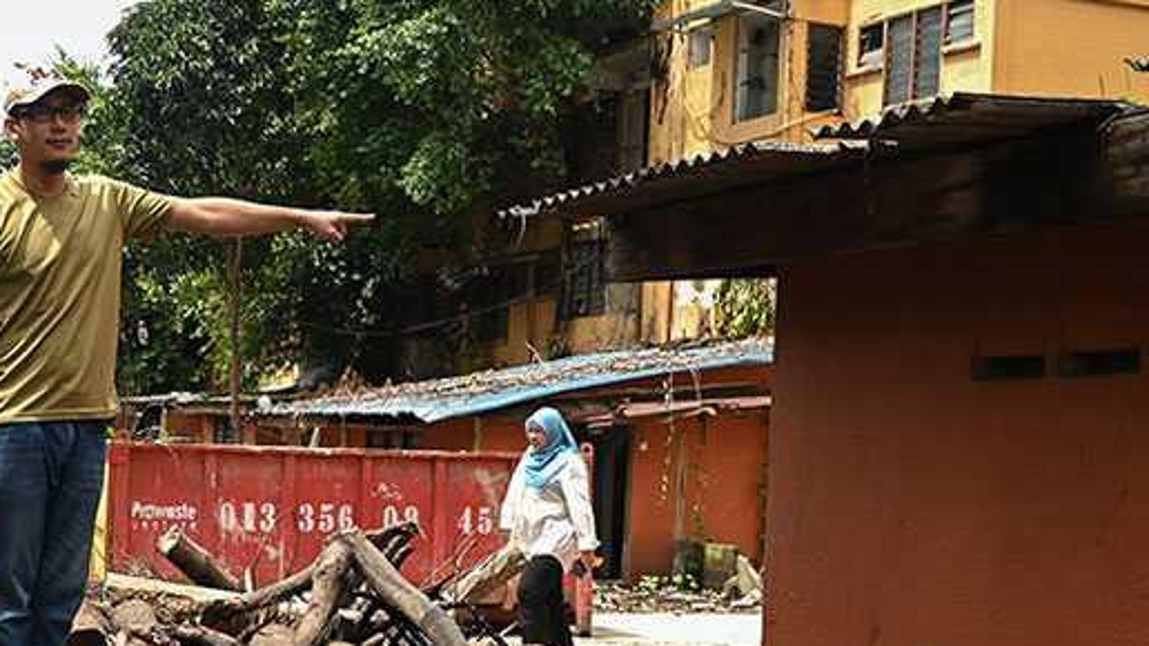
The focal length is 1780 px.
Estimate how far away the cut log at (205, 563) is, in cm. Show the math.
Edges: (166, 532), (239, 593)
Real size ~ 41.0 cm
Size in the image = sqrt((239 - 166)**2 + (593 - 532)**2) = 95 px
Depth = focal length * real size / size in the image = 1780 * 41.0 / 95 = 768.2 cm
